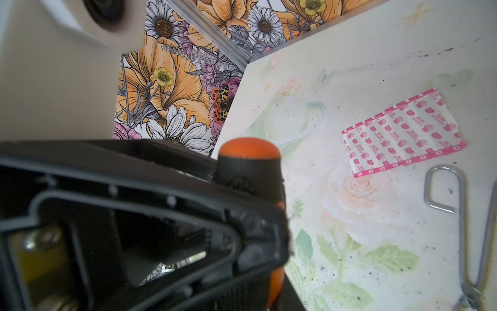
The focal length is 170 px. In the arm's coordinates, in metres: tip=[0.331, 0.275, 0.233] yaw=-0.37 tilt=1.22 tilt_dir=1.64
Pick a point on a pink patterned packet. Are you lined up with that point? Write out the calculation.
Pink patterned packet: at (411, 134)
Where the gripper would land if lowered straight down: (241, 263)
Gap right in the picture: about 0.093 m
Gap up in the picture: about 0.144 m
Picture right, in the arm's axes = (cos(yaw), sin(yaw)) = (cos(-0.37), sin(-0.37)) = (0.932, -0.362)
Picture up, in the arm's axes = (-sin(yaw), cos(yaw)) = (0.362, 0.932)
Move = gap right * picture right + gap up * picture up = 0.093 * (0.932, -0.362) + 0.144 * (0.362, 0.932) = (0.139, 0.101) m
New position = tip + move = (0.331, 0.275) + (0.139, 0.101) = (0.470, 0.376) m
Distance to move = sqrt(0.139^2 + 0.101^2) = 0.172 m
Lined up (within 0.02 m)? 0.172 >= 0.02, so no
